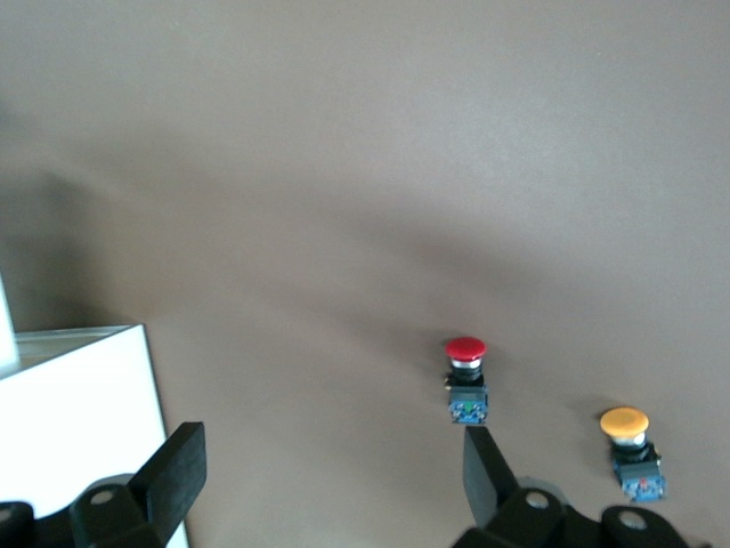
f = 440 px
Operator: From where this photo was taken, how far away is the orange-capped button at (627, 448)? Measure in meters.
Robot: 0.392 meters from the camera.
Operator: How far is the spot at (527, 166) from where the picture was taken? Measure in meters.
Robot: The spot at (527, 166) sits about 0.389 meters away.
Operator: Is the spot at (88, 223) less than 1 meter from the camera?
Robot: yes
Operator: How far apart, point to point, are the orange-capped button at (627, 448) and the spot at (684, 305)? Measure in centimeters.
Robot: roughly 13.6 centimeters
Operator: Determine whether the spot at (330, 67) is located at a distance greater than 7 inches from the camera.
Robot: yes
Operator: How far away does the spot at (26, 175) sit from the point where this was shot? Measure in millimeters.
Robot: Roughly 521 millimeters.
